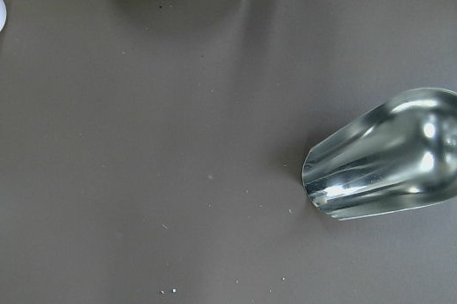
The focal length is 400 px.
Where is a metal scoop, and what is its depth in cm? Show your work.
Position in the image: (394, 152)
Edge pixels: (382, 104), (400, 210)
Span in the image = sqrt((400 - 382)**2 + (210 - 104)**2) = 108 px
Real span ~ 9.4 cm
Depth = focal length * real span / span in the image = 400 * 9.4 / 108 = 34.8 cm
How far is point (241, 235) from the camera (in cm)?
37.7
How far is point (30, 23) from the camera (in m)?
0.404
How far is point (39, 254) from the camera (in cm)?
38.8
